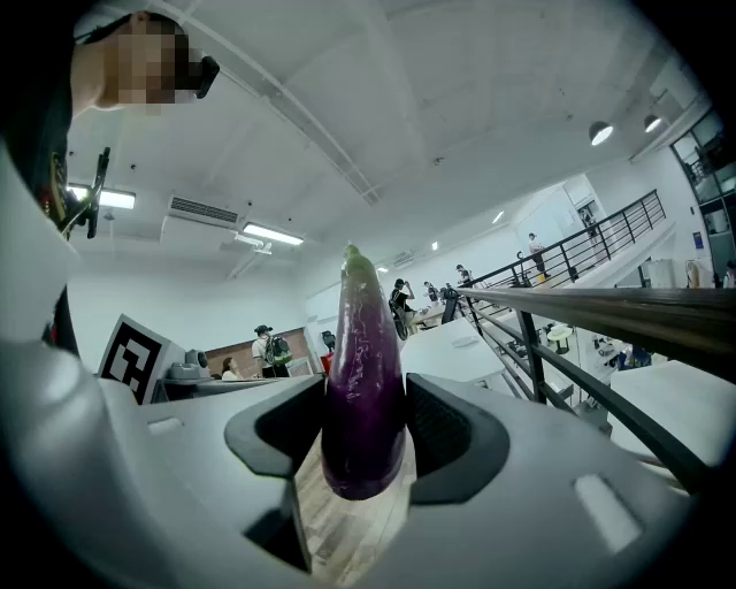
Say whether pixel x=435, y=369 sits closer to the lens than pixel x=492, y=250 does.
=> Yes
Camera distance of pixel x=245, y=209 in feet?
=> About 7.7 ft
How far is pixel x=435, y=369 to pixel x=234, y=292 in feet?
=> About 12.5 ft
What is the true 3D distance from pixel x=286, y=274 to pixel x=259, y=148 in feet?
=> About 10.8 ft
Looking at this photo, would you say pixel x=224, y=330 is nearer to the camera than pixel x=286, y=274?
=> Yes
